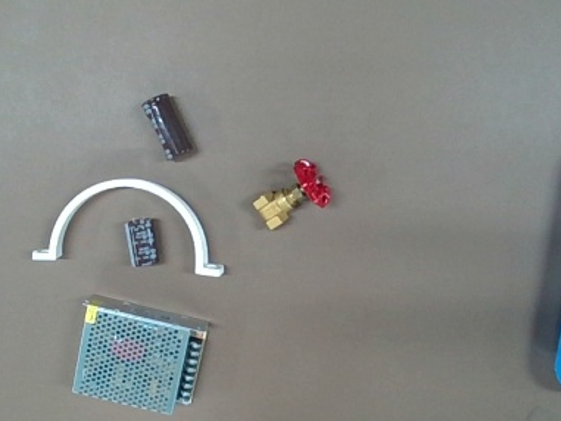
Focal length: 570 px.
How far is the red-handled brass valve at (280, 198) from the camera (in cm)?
56.2
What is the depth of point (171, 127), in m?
0.57
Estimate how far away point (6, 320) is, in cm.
63.0
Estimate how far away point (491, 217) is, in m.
0.59
